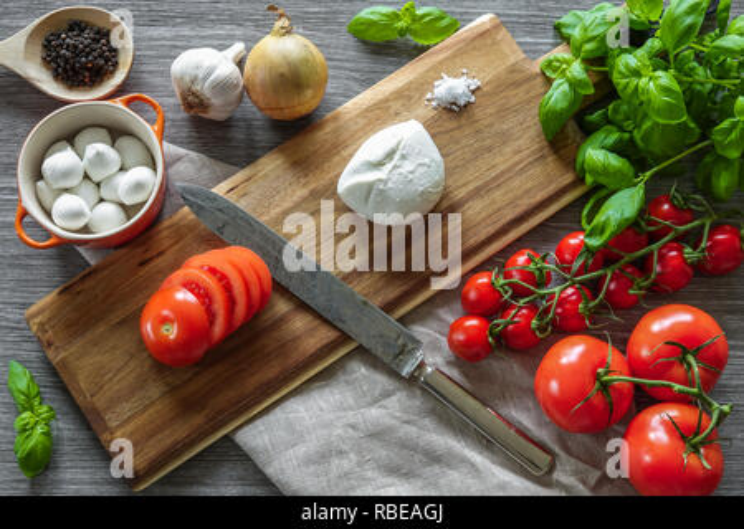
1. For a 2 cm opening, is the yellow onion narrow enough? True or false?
False.
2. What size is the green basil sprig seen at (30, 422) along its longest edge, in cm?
around 7.8 cm
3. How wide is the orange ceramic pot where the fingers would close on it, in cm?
Probably around 10.3 cm.
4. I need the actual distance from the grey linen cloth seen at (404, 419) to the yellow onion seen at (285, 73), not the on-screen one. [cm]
That's roughly 25.3 cm.
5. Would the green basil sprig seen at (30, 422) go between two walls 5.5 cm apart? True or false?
True.
